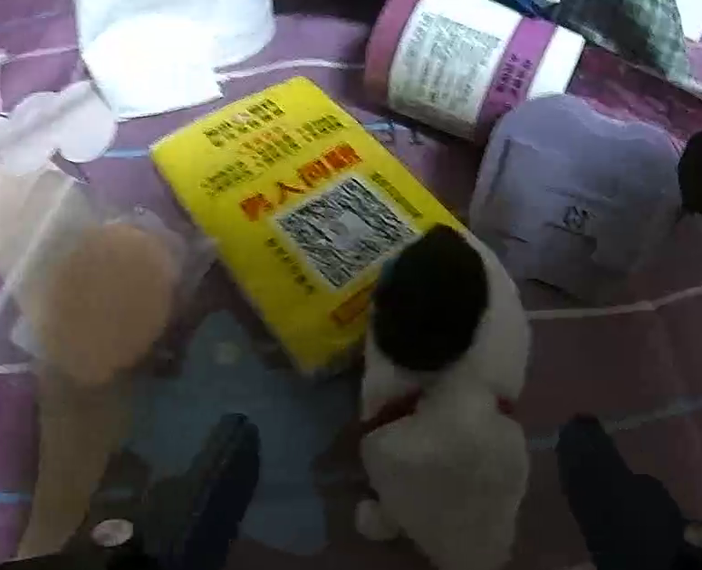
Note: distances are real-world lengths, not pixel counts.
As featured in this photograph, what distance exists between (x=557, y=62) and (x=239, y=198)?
0.375 feet

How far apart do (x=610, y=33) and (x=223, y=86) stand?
168mm

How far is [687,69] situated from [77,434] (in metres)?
0.269

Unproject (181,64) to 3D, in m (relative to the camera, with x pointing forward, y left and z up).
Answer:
(0.210, 0.072, 0.090)

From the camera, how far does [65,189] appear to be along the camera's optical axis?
186 millimetres

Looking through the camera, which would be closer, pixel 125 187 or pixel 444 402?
pixel 444 402

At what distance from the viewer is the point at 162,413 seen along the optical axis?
0.155 metres

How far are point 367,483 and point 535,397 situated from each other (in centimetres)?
5.9

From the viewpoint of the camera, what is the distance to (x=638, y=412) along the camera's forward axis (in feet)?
0.529

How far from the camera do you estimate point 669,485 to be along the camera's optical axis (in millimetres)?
149

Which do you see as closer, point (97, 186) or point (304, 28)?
point (97, 186)

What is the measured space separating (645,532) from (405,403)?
0.058 m

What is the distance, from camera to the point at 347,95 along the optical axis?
22.5cm

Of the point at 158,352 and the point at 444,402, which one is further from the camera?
the point at 158,352

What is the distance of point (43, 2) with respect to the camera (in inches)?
10.32

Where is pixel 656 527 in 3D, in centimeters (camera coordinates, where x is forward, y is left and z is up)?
(7.1, -4.7, -3.8)

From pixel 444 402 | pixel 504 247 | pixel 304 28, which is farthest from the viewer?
pixel 304 28

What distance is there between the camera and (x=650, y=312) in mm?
180

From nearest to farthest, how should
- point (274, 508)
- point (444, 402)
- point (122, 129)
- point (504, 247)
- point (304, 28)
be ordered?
point (444, 402) → point (274, 508) → point (504, 247) → point (122, 129) → point (304, 28)

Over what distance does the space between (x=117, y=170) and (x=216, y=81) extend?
0.061m

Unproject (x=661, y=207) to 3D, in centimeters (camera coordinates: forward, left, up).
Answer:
(15.3, -9.6, 2.4)

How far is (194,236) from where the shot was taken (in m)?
0.167

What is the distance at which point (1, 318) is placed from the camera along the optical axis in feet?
0.544
